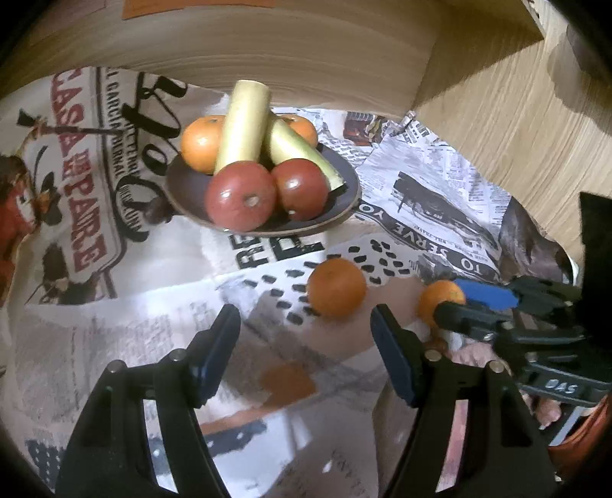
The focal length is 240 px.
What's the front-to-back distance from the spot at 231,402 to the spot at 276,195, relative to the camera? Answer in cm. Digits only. 5
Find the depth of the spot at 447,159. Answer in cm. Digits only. 35
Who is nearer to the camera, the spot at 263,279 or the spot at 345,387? spot at 345,387
